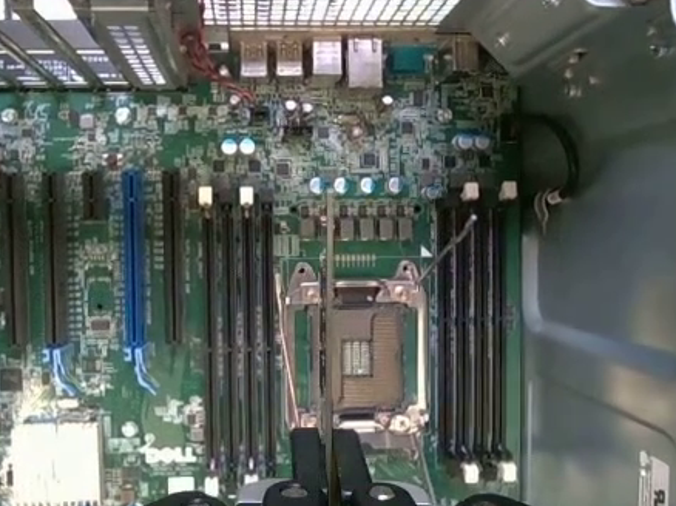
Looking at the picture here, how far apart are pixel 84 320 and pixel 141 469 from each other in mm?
85

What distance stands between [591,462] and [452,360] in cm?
8.5

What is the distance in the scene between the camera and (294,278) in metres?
0.321

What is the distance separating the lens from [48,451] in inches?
11.86

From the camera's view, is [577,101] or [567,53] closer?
[567,53]

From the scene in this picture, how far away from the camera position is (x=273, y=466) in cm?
31.6

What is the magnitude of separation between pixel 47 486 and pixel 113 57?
0.719 ft

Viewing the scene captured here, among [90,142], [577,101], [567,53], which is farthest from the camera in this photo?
[90,142]

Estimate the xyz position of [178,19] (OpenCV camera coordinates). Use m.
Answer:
(-0.070, -0.102, 0.261)

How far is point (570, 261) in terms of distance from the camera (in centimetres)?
29.7

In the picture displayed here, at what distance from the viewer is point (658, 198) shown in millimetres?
226

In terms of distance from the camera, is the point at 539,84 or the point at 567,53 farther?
the point at 539,84

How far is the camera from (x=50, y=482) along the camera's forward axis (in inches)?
11.86

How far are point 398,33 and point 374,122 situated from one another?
4.9 centimetres

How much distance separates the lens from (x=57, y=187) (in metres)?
0.296

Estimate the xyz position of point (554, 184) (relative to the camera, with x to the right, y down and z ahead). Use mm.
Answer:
(105, -33, 309)

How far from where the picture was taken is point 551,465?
0.311 metres

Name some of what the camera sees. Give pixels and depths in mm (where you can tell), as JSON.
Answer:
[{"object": "CPU socket", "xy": [372, 354], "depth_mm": 328}, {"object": "ram", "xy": [327, 286]}]
